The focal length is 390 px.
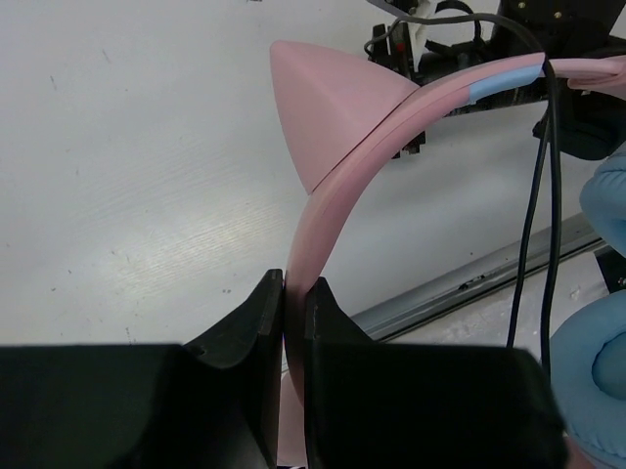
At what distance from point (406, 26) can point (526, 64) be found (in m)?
0.22

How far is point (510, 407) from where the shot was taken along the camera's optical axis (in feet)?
0.10

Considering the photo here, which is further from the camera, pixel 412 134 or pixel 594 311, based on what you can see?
pixel 594 311

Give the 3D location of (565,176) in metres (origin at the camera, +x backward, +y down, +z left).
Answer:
(-0.461, -0.075, -0.306)

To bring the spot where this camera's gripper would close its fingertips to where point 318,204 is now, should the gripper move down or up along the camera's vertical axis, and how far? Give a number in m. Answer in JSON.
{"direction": "up", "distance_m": 0.027}

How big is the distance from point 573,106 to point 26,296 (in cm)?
55.1

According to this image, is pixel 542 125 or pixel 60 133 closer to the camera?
pixel 542 125

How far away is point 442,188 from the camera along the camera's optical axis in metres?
0.45

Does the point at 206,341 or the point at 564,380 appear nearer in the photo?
the point at 206,341

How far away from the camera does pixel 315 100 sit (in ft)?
0.42

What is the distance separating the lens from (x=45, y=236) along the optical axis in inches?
16.52

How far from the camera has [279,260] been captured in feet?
1.44

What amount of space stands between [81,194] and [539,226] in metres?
0.53

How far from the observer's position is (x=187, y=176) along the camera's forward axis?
16.97 inches

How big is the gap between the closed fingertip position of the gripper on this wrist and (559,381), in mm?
121

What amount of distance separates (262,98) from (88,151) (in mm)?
203

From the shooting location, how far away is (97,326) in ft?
1.39

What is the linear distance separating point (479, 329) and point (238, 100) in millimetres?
384

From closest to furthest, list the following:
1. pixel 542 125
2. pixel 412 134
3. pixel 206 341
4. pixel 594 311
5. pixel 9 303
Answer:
1. pixel 206 341
2. pixel 412 134
3. pixel 594 311
4. pixel 542 125
5. pixel 9 303

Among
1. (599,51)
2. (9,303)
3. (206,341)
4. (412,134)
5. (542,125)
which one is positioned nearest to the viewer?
(206,341)

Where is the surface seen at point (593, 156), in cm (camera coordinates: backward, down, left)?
(-29.4, -6.3, -21.7)

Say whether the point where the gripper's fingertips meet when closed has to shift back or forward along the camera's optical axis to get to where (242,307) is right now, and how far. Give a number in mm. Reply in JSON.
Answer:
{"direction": "back", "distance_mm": 44}

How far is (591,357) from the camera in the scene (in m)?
0.16

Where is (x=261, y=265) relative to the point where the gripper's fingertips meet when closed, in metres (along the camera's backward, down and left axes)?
(-0.287, 0.014, 0.052)

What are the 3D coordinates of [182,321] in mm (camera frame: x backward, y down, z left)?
(-429, 94, 146)

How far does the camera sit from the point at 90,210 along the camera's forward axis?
0.42 metres

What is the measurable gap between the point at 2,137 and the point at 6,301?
18.0cm
